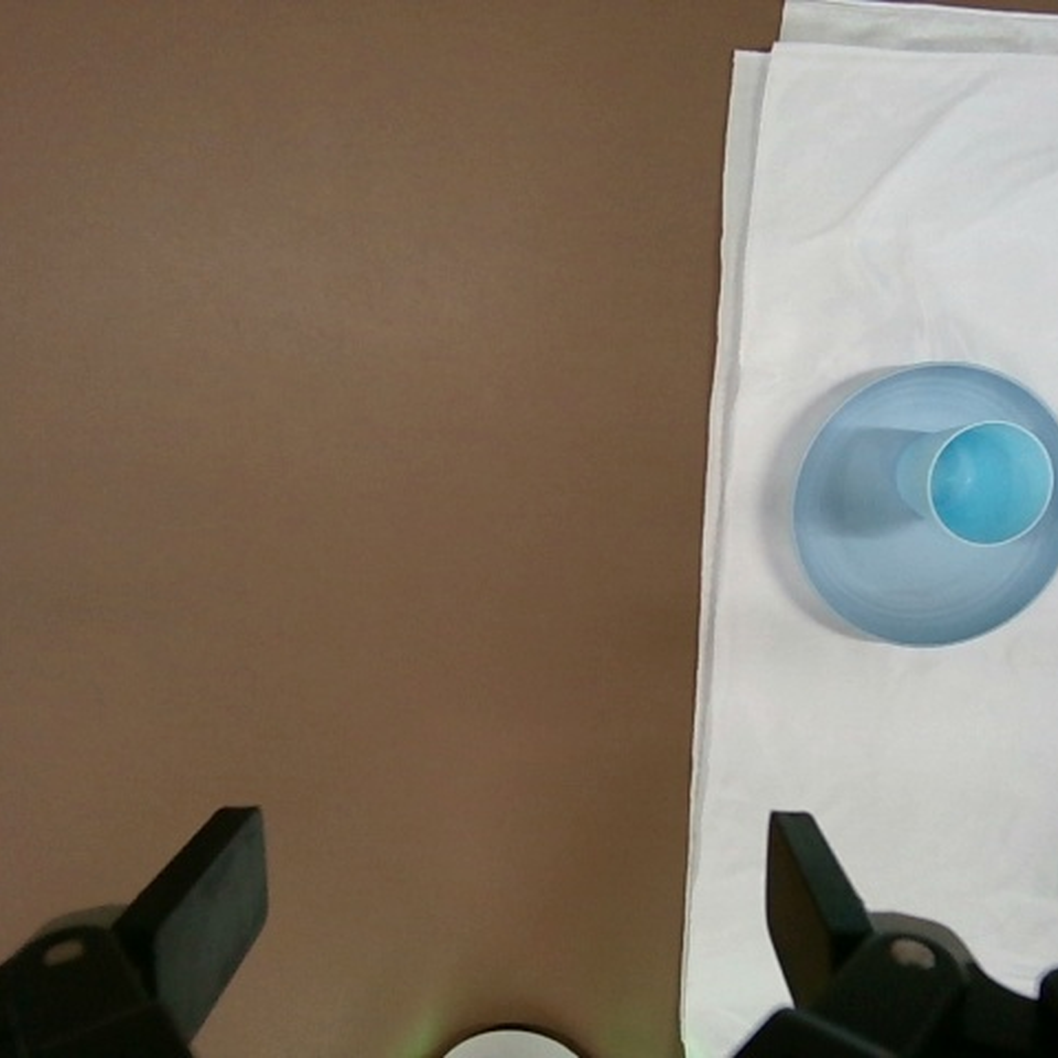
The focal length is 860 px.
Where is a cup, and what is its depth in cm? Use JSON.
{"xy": [988, 483], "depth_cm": 55.3}
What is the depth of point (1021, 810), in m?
0.642
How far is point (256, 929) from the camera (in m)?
0.148
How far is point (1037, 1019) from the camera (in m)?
0.098
